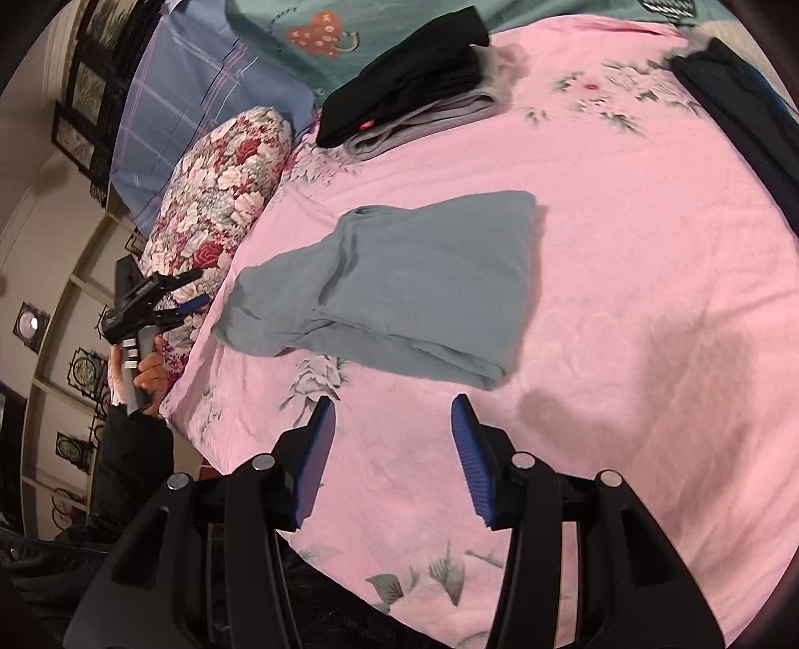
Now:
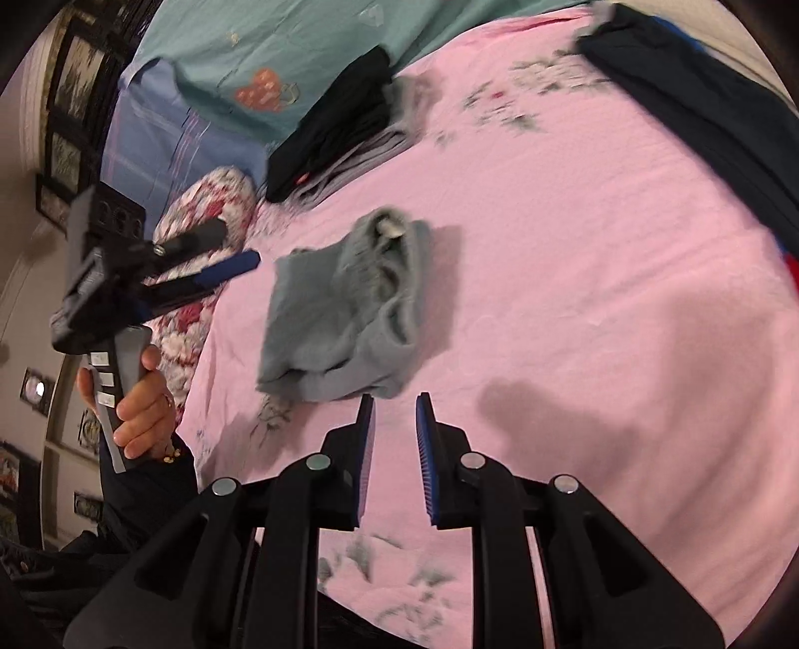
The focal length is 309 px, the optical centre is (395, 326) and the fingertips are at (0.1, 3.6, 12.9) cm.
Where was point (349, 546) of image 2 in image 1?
[433, 564]
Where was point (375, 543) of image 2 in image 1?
[467, 562]
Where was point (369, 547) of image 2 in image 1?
[459, 564]
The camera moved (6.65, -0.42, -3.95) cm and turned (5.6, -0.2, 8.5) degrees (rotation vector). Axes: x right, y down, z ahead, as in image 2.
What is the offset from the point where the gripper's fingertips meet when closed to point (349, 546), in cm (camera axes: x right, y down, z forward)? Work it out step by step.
In image 1: (433, 564)
Lens distortion: too large to triangulate
Estimated depth: about 15.4 cm
Right of the camera: about -2.9 cm
Down from the camera: about 13.7 cm
Offset = (right, down, depth) - fingertips = (-2.9, 13.7, 15.4) - (0.1, 3.6, 12.9) = (-3.0, 10.1, 2.5) cm
Between the fingers? no
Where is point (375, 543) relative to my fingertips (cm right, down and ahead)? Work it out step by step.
In image 1: (467, 562)
Lens distortion: too large to triangulate
Estimated depth: about 14.6 cm
Right of the camera: about -1.2 cm
Down from the camera: about 12.7 cm
Offset = (right, down, depth) - fingertips = (-1.2, 12.7, 14.6) - (0.1, 3.6, 12.9) = (-1.3, 9.1, 1.7) cm
Between the fingers? no
